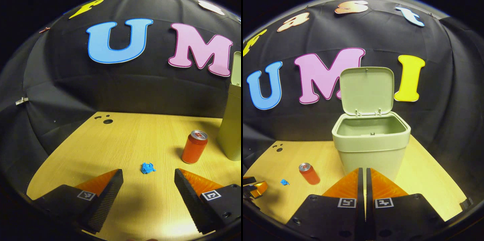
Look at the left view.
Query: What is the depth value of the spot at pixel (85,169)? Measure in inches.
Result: The depth is 11.5 inches.
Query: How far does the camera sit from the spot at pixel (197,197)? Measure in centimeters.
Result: Roughly 5.3 centimeters from the viewpoint.
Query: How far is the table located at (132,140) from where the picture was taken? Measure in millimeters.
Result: I'd say 420 millimeters.
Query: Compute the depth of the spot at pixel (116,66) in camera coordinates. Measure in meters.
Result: Depth: 0.474 meters.
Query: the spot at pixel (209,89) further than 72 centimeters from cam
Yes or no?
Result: No
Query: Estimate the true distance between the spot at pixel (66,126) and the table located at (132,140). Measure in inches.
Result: Looks like 20.6 inches.
